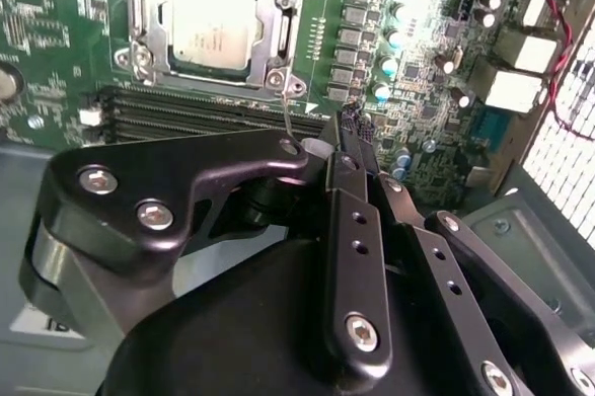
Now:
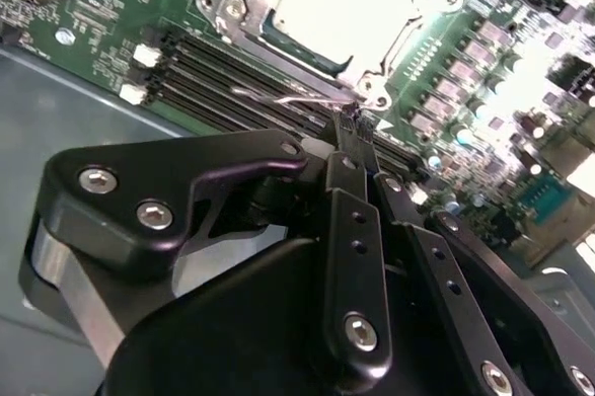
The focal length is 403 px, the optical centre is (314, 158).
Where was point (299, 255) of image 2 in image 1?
on the gripper
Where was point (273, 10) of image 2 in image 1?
[170, 46]
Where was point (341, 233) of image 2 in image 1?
on the gripper
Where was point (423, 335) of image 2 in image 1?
on the gripper
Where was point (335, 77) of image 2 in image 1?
[245, 81]
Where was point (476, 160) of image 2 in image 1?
[410, 110]
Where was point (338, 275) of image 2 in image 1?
on the gripper
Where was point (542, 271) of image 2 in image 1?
[502, 196]
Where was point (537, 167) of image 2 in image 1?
[465, 99]
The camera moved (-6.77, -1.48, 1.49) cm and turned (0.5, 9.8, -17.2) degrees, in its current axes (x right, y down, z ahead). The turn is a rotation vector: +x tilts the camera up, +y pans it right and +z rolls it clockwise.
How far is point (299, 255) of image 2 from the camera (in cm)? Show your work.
In image 1: it moves with the camera, so can't triangulate
Depth by eye ≈ 8.6 cm
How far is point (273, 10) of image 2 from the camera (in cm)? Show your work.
In image 1: (170, 46)
Lens distortion: small
Corrected for the turn = (170, 46) rotated by (-0.5, -9.8, 17.2) degrees = (132, -9)
Parallax in x = 132 − 273 = -141 px
Pixels from centre = 132 − 314 = -182 px
Depth = (focal length × move right − pixels from centre × move ahead) ÷ parallax = (403 × (-6.77) − (-182) × 1.49) ÷ (-141) = (-2728.31 − (-271.18)) ÷ (-141) = -2457.13 ÷ (-141) = 17.4 cm
